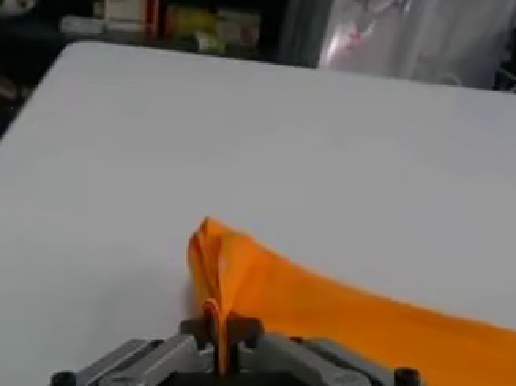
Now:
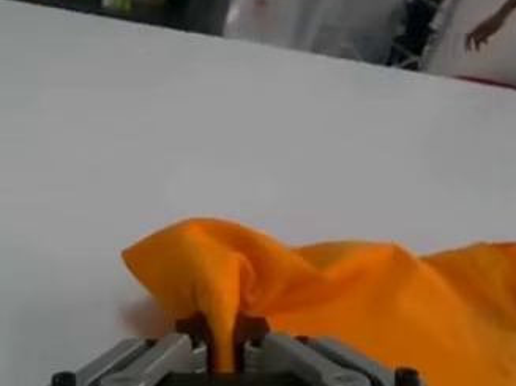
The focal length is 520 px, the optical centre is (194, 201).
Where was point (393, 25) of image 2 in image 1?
[499, 51]
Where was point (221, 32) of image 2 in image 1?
[317, 66]
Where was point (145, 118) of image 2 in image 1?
[260, 150]
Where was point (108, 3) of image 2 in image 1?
[204, 46]
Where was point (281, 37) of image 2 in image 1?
[377, 68]
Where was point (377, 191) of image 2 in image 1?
[503, 218]
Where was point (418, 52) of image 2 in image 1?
out of view
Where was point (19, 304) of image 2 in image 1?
[158, 321]
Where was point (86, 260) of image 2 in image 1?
hidden
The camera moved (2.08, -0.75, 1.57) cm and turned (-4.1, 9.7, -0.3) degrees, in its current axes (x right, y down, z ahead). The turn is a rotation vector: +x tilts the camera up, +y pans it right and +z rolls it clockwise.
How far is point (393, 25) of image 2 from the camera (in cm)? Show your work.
Same point in image 1: (499, 51)
Lens distortion: small
With the camera's turn undone = (499, 51) rotated by (4.1, -9.7, 0.3) degrees = (396, 25)
Shift in x = 396 - 393 = 3 px, too small to triangulate
Estimated depth ≈ 196.4 cm
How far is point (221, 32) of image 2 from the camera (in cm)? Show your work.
Same point in image 1: (317, 66)
Lens distortion: small
With the camera's turn undone = (317, 66) rotated by (4.1, -9.7, 0.3) degrees = (229, 30)
Shift in x = 229 - 221 = 8 px, too small to triangulate
Estimated depth ≈ 155.7 cm
